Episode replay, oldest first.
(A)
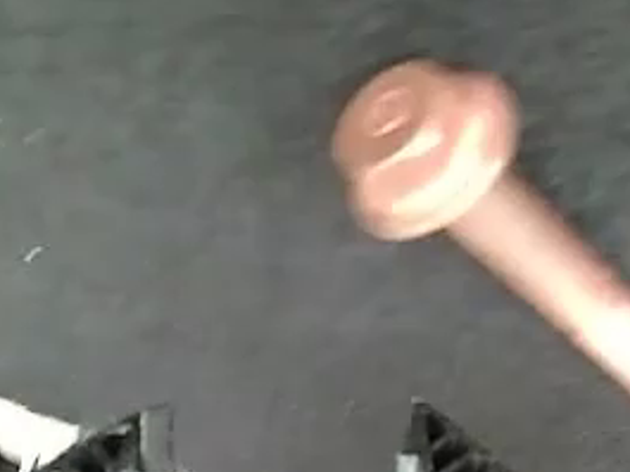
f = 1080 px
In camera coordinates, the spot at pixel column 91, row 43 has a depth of 124 mm.
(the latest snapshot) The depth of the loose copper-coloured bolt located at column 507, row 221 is 126 mm.
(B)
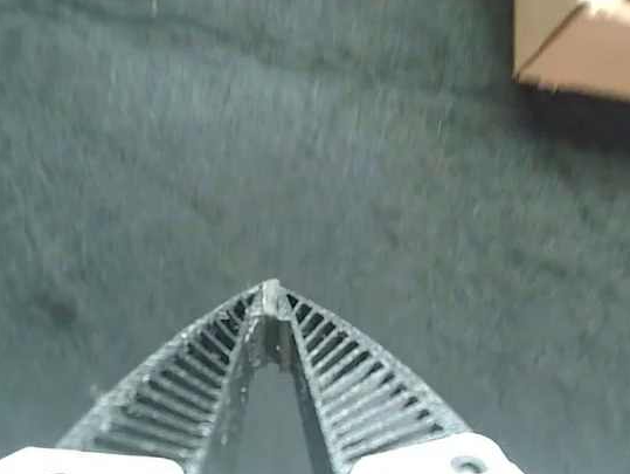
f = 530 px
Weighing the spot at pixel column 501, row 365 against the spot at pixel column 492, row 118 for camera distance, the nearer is the spot at pixel column 501, row 365.
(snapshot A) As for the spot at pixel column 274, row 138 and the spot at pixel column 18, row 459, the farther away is the spot at pixel column 18, row 459.
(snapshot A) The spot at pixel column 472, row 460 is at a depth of 119 mm.
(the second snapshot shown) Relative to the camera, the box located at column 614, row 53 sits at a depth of 156 mm.
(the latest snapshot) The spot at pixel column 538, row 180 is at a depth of 179 mm.
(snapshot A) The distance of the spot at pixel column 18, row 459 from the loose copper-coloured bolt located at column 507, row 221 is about 122 mm.
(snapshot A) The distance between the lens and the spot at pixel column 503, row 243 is 128 mm.
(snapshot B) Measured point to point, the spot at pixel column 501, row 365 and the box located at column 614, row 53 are 99 mm apart.
